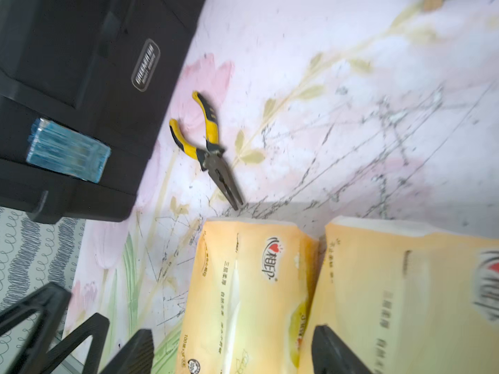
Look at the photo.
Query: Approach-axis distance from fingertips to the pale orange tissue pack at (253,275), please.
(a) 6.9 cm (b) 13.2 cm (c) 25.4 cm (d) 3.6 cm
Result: a
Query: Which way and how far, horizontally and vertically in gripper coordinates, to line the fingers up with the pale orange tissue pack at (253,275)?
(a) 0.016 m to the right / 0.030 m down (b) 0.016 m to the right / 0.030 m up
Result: a
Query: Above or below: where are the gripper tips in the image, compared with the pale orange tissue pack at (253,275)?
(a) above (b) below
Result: b
